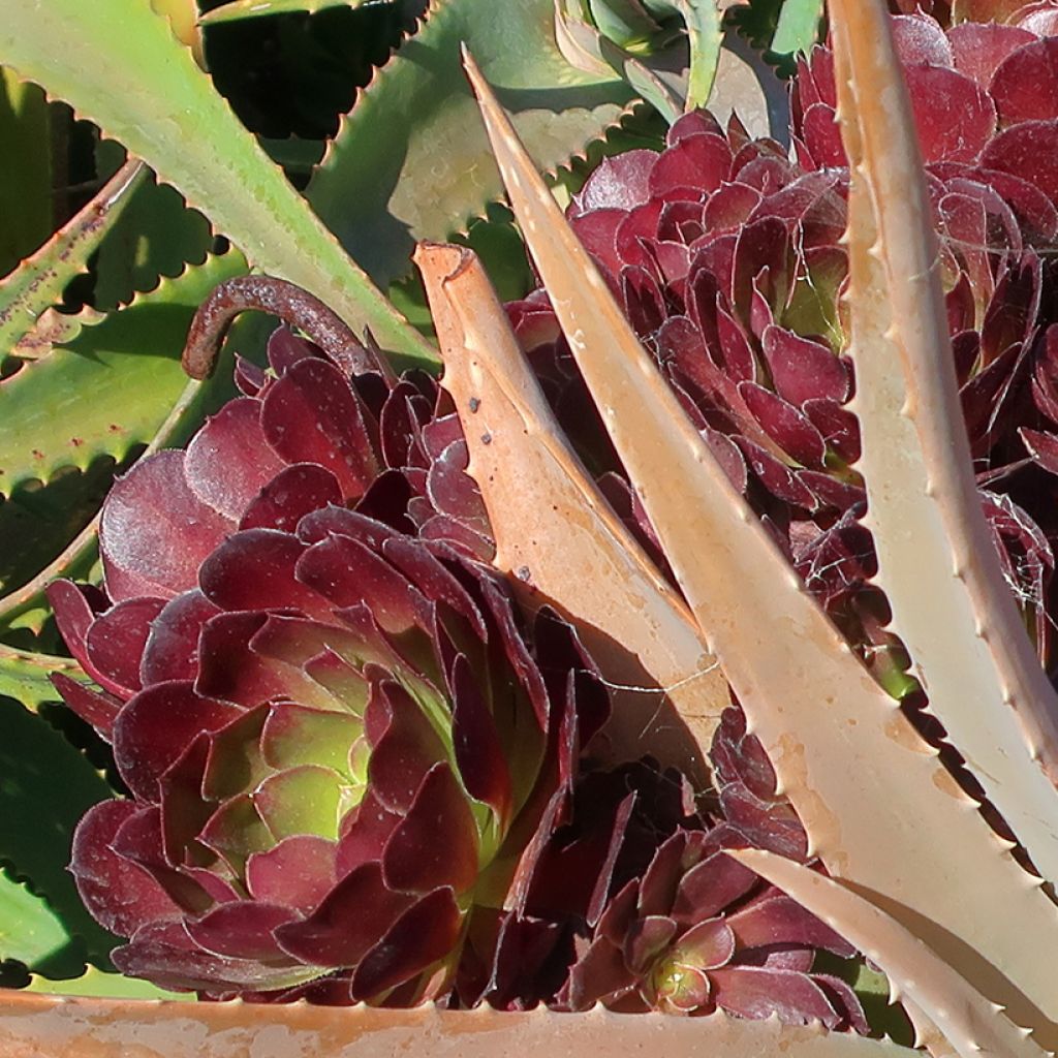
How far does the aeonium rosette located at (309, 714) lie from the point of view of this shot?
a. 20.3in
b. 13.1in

a. 20.3in

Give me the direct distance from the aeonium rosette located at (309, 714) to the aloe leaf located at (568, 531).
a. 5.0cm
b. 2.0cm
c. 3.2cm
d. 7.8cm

d. 7.8cm

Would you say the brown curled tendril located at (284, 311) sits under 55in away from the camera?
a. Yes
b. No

a. Yes

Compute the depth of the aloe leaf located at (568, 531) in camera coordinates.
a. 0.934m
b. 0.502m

b. 0.502m

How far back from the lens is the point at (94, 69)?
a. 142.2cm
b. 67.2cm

b. 67.2cm

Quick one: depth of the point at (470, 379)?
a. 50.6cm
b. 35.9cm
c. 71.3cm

a. 50.6cm

